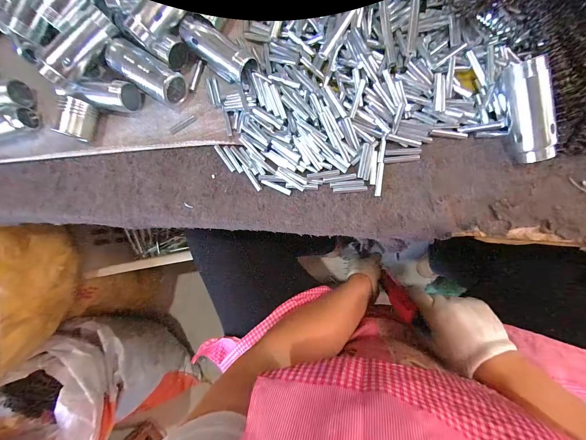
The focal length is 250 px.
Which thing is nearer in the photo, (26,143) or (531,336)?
(26,143)

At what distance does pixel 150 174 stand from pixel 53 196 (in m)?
0.115

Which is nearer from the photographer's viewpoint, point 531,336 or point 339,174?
point 339,174

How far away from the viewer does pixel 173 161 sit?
23.5 centimetres

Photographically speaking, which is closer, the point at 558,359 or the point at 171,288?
the point at 558,359

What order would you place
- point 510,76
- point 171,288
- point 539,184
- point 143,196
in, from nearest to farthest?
1. point 510,76
2. point 539,184
3. point 143,196
4. point 171,288

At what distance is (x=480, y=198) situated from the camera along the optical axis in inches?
7.92

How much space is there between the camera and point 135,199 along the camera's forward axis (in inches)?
9.60

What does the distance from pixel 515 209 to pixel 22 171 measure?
48.8 cm

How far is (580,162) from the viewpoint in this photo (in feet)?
0.627

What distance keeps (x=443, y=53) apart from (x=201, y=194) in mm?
230

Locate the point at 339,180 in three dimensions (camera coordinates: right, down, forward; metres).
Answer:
(0.040, -0.033, 0.214)

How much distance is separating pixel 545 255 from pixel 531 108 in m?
0.587

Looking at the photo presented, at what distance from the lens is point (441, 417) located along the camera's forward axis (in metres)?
0.171

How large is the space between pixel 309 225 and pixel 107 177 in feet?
0.682

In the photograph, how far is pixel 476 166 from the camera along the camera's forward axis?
203 mm

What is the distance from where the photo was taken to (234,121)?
0.734ft

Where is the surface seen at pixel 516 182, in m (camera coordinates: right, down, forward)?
(0.176, -0.029, 0.199)

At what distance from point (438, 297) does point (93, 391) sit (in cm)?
73.3

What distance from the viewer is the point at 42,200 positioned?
0.870 ft

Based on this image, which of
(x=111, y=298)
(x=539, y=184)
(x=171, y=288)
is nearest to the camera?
(x=539, y=184)

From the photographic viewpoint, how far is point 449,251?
0.715 m

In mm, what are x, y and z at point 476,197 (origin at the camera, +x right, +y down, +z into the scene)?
(146, -18, 202)
